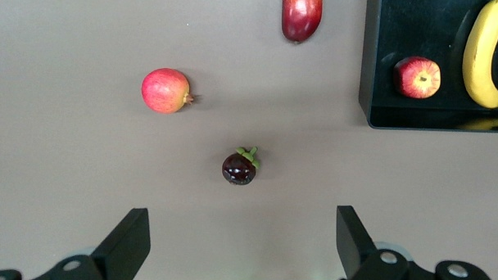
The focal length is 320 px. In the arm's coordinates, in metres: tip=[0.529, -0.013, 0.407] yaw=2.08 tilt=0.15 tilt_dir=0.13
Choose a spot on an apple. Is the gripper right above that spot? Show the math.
Apple: at (415, 74)
Spot straight below the gripper: (272, 76)
Gap right in the picture: about 0.228 m
Gap up in the picture: about 0.012 m
Picture right, in the arm's axes = (cos(yaw), sin(yaw)) = (cos(2.08), sin(2.08)) = (-0.487, 0.873)
Picture up, in the arm's axes = (-sin(yaw), cos(yaw)) = (-0.873, -0.487)
Move = gap right * picture right + gap up * picture up = 0.228 * (-0.487, 0.873) + 0.012 * (-0.873, -0.487) = (-0.122, 0.193) m
Target = tip + move = (0.529, -0.013) + (-0.122, 0.193) = (0.407, 0.180) m
Length of the move = sqrt((-0.122)^2 + 0.193^2) = 0.228 m
Lined up (within 0.02 m)? 0.228 >= 0.02, so no
